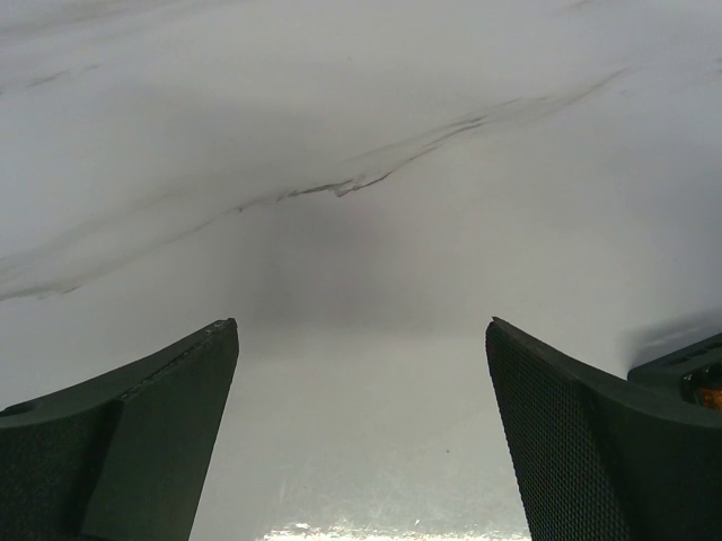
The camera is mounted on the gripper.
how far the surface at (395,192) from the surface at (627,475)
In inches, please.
Roughly 7.1 inches in a straight line.
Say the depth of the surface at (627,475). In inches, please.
It's about 2.6 inches away.
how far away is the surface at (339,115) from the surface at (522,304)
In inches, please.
Best guess: 5.5 inches.
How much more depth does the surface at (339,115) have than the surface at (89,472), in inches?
The surface at (339,115) is farther by 6.1 inches.
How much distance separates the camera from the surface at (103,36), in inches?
That's 8.5 inches.
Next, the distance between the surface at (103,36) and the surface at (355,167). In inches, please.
I get 5.5 inches.
